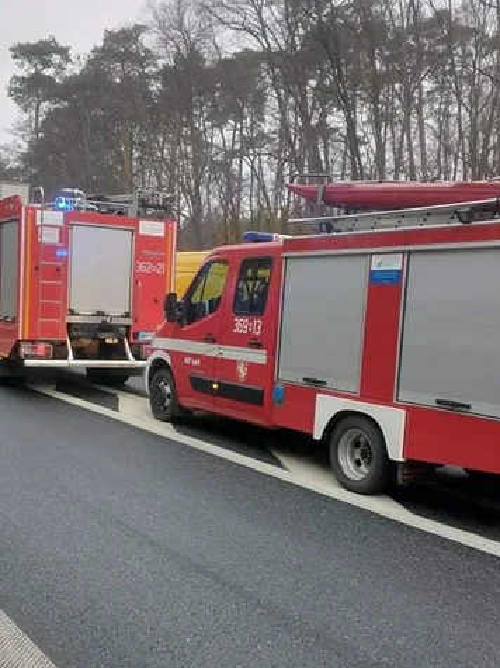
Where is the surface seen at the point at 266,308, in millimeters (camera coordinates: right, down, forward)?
(163, -259, 7973)

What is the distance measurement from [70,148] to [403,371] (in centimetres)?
4159

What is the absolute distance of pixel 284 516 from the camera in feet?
19.8

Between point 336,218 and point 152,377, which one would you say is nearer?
point 336,218

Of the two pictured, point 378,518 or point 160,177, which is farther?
point 160,177

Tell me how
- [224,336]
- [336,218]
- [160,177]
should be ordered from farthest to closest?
[160,177]
[224,336]
[336,218]

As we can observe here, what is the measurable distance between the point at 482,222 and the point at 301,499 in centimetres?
266

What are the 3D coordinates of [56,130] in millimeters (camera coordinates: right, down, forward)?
(-11350, -11951, 44968)

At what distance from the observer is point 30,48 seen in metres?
48.4

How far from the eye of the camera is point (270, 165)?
35.0m

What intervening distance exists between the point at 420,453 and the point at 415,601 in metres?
1.91

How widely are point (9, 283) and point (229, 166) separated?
26.0m

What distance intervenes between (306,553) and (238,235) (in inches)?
1108

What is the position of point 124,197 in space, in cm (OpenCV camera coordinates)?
(-225, -244, 1374)

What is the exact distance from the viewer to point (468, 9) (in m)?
26.2

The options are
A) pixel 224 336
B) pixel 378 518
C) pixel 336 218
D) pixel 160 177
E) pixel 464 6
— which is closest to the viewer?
pixel 378 518

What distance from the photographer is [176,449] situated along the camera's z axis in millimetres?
8332

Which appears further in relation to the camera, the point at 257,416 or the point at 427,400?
the point at 257,416

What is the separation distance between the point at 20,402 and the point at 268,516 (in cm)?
612

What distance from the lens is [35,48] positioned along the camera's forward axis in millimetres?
48313

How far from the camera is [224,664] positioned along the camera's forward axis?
3607 millimetres

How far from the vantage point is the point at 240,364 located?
27.4ft

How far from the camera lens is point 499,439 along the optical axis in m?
5.73
